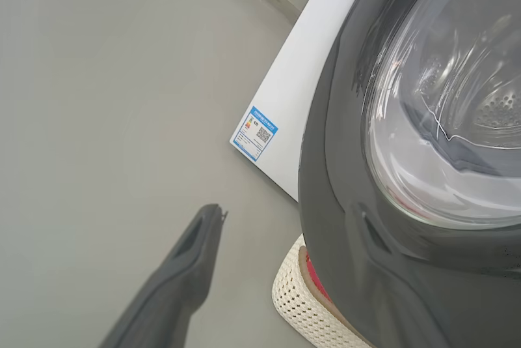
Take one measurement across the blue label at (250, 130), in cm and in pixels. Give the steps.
True size ≈ 6.4 cm
Edges: (241, 124), (267, 143)
Size in pixels = √((267 − 241)² + (143 − 124)²) = 32 px
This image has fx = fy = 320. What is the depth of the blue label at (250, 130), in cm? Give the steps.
Depth = focal length × true size / size in pixels = 320 × 6.4 / 32 = 64.0 cm
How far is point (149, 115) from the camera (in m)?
0.632
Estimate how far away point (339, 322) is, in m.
0.461
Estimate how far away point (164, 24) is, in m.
0.801
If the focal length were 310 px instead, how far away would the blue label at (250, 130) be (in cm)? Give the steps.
Depth = focal length × true size / size in pixels = 310 × 6.4 / 32 = 62.0 cm
